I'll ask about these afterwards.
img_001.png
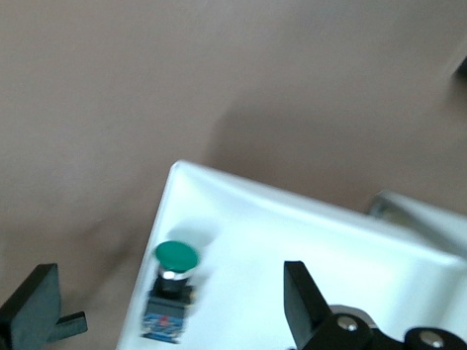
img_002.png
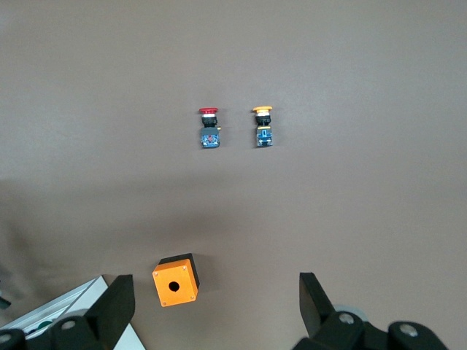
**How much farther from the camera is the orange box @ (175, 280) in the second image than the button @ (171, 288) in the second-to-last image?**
9.7 inches

